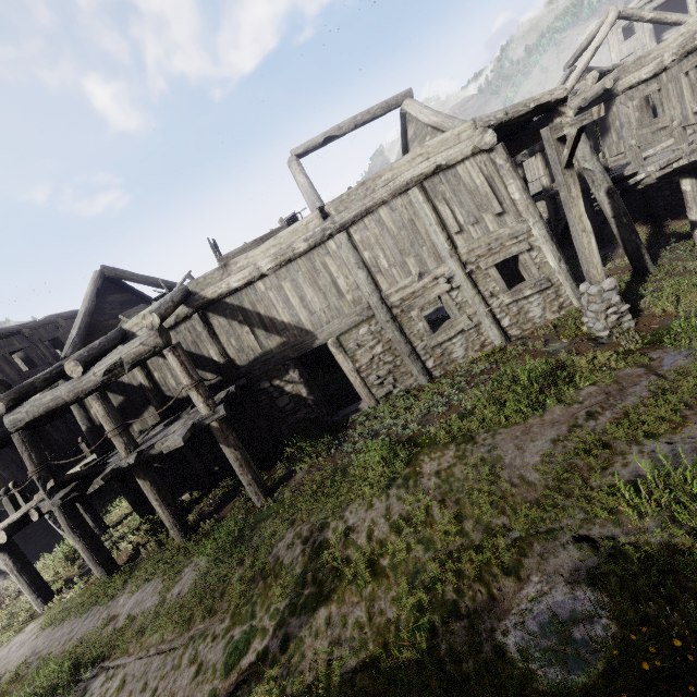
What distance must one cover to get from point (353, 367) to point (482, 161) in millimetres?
6675

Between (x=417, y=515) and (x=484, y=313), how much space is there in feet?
20.6

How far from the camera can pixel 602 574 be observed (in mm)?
3891

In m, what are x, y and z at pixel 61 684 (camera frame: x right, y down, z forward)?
(-5.03, 5.89, 6.11)

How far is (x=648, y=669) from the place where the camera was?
3.14 meters

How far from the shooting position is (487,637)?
12.8 feet

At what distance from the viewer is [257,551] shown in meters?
7.04

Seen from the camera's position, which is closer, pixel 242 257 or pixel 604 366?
pixel 604 366

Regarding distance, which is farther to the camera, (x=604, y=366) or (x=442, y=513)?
(x=604, y=366)

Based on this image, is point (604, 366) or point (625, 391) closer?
point (625, 391)

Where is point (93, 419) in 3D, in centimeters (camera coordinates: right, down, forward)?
(-788, 220, 1075)

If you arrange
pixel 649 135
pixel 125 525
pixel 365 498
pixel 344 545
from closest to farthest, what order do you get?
pixel 344 545 < pixel 365 498 < pixel 125 525 < pixel 649 135

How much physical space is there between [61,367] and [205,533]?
21.4 feet

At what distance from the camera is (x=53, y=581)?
10.6 metres

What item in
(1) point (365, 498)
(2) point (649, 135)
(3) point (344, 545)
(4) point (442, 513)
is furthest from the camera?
(2) point (649, 135)

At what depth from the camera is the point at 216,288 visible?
9.93 metres

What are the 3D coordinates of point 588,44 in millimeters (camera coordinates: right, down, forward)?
(13049, -16541, 18938)

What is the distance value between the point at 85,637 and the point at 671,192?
2157 centimetres

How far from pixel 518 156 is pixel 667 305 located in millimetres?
12927

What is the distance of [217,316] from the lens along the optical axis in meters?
10.1

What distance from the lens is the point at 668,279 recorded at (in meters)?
9.23

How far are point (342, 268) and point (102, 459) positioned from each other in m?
8.75

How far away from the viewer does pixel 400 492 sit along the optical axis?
6.56 m
